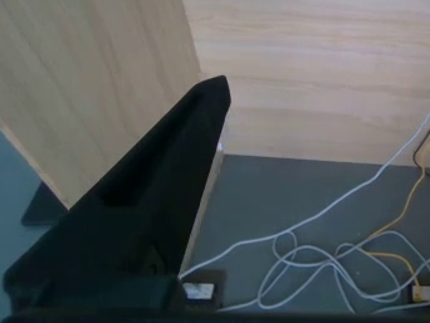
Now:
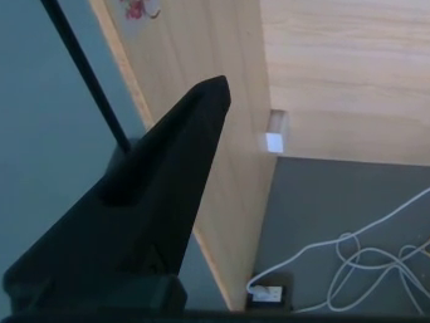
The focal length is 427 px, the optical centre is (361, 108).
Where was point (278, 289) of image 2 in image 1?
[210, 287]
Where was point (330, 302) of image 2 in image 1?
[260, 299]
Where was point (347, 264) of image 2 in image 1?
[281, 262]
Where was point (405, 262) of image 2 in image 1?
[340, 259]
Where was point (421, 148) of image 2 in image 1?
[365, 146]
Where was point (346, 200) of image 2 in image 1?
[288, 197]
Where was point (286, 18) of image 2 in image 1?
[209, 15]
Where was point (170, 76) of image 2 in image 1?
[22, 65]
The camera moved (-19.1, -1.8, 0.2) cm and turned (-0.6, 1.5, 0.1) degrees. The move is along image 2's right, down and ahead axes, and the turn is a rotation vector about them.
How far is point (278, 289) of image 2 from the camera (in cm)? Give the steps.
Same point in image 1: (210, 287)
Lens distortion: small
Corrected for the turn = (210, 287) rotated by (0.6, -1.5, -0.1) degrees = (198, 284)
Shift in x = 198 − 278 = -80 px
Pixels from centre = 198 − 361 = -163 px
Depth = (focal length × move right − pixels from centre × move ahead) / shift = (427 × (-19.1) − (-163) × 0.2) / (-80) = (-8155.7 − (-32.6)) / (-80) = -8123.1 / (-80) = 101.5 cm
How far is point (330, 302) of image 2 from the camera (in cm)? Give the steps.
Same point in image 1: (260, 299)
Lens distortion: small
Corrected for the turn = (260, 299) rotated by (0.6, -1.5, -0.1) degrees = (249, 295)
Shift in x = 249 − 330 = -81 px
Pixels from centre = 249 − 361 = -112 px
Depth = (focal length × move right − pixels from centre × move ahead) / shift = (427 × (-19.1) − (-112) × 0.2) / (-81) = (-8155.7 − (-22.4)) / (-81) = -8133.3 / (-81) = 100.4 cm
